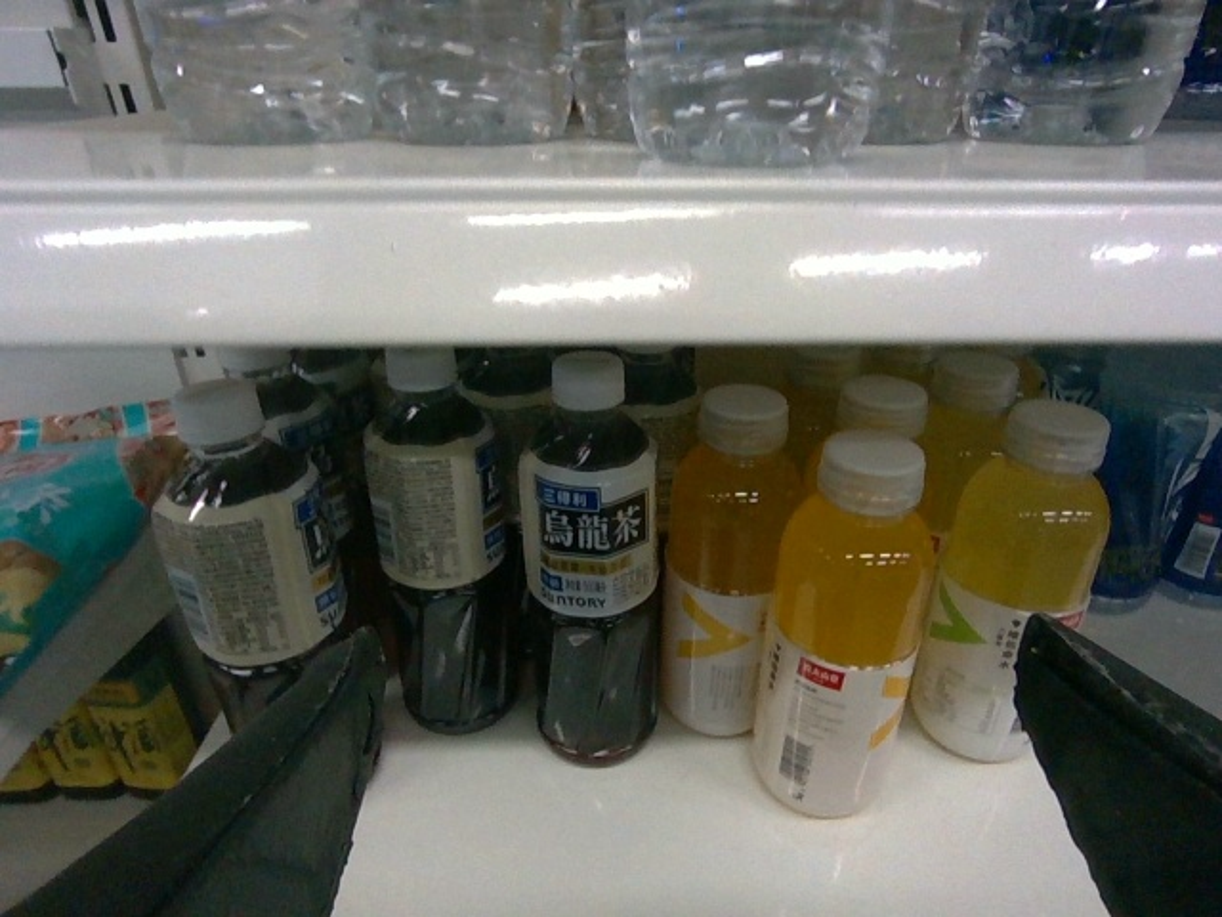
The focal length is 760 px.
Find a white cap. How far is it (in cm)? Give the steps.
Position in the image: (871, 469)
Edges: (818, 472), (923, 472)
Size in the image = 923 - 818 = 105 px
True size ~ 4.0 cm
Distance from the camera = focal length * true size / size in the image = 760 * 4.0 / 105 = 29.0 cm
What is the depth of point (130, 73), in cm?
46.0
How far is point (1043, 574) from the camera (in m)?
0.330
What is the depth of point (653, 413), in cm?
37.6
